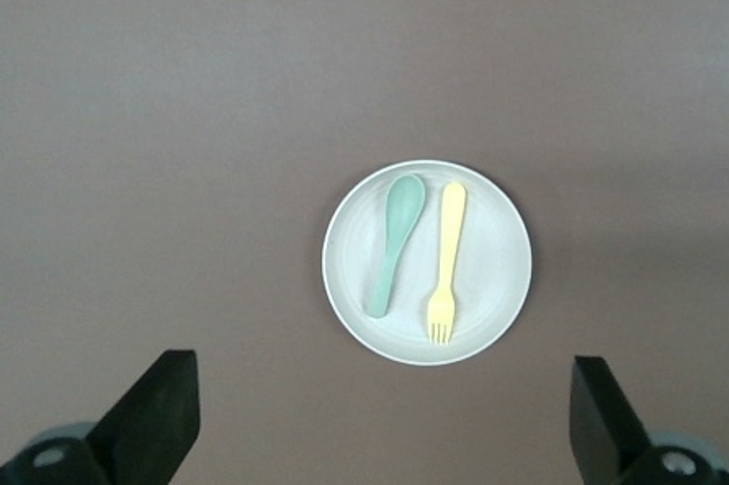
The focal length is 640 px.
If the plate at column 494, row 258 gets towed away from the middle of the image, which side goes first, left or right?
Answer: right
Suppose the planner mirrors the frame horizontally. Which side, right or left, holds the plate at column 494, row 258?
Answer: left
